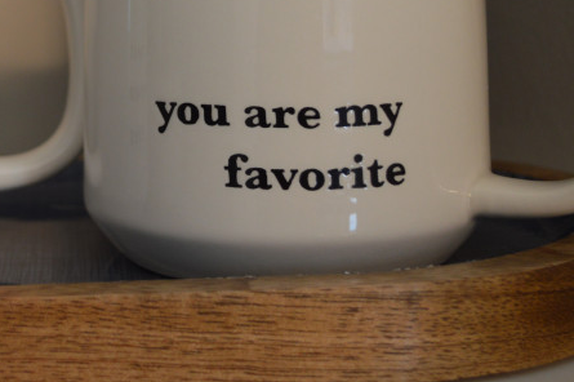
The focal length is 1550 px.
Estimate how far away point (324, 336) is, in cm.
34.1
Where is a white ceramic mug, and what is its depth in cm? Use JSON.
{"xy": [317, 76], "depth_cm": 35.9}
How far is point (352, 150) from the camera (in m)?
0.361
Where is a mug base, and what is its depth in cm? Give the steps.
Position in the image: (277, 253)
Edge pixels: (115, 245), (450, 253)
Span in pixels = √((450 - 115)² + (253 - 245)²) = 335 px
True span ≈ 7.9 cm
Depth = focal length · true span / span in pixels = 1550 · 7.9 / 335 = 36.6 cm
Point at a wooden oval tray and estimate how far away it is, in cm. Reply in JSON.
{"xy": [52, 311], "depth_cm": 34.4}
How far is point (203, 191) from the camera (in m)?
0.367
